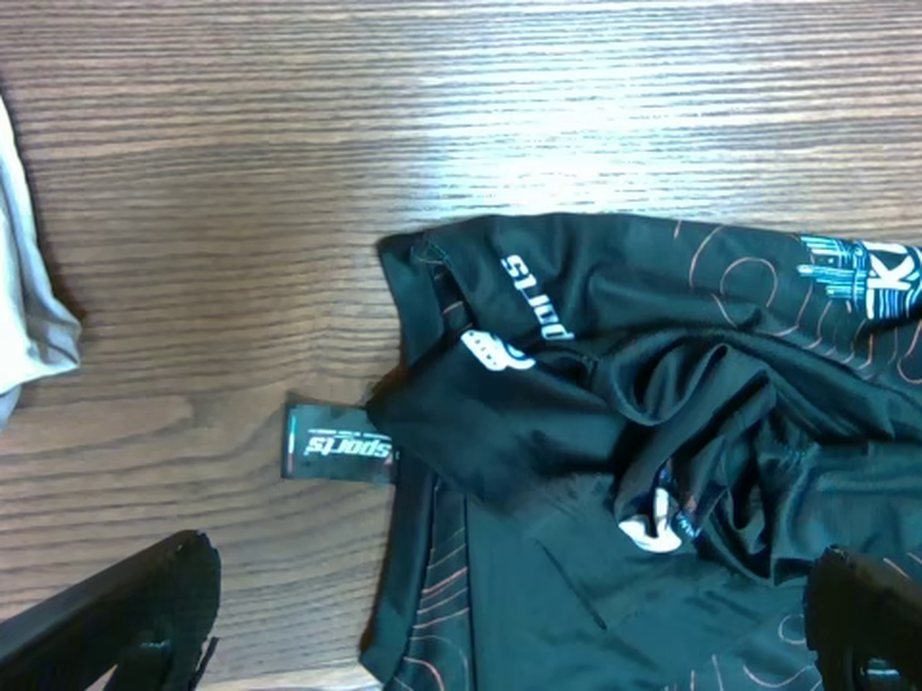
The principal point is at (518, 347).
Query: With the camera at the origin and axes x right, y down, z forward, what are the coordinates of the small dark tag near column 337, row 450 in inches?
Result: (-2.8, 1.6, 9.7)
